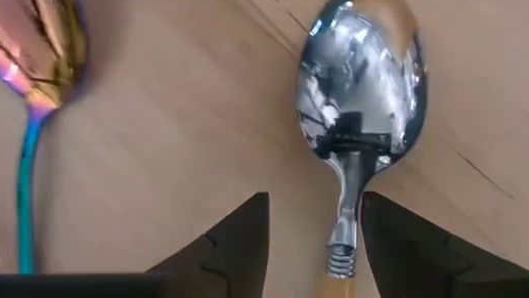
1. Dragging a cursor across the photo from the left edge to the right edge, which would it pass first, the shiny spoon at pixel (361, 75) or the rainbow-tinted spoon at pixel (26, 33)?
The rainbow-tinted spoon.
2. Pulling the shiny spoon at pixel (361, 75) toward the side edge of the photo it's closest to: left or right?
Right.
